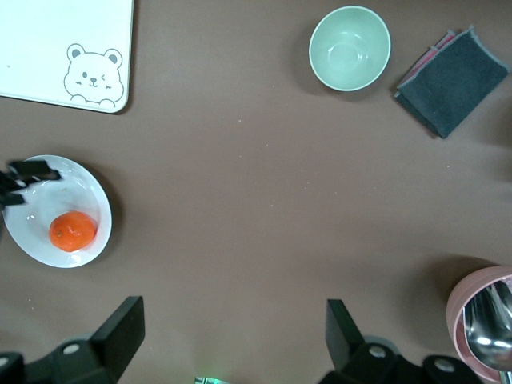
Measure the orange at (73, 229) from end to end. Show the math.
Actual size ≈ 7.7 cm
Edge pixels: (66, 251), (79, 211)
Apparent size = √((79 - 66)² + (251 - 211)²) = 42 px
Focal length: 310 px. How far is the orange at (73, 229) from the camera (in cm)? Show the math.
Depth = focal length · actual size / apparent size = 310 · 7.7 / 42 = 56.8 cm
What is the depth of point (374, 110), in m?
0.522
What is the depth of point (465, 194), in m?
0.535
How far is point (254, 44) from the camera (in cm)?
52.0
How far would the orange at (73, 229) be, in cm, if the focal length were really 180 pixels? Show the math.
Depth = focal length · actual size / apparent size = 180 · 7.7 / 42 = 33.0 cm
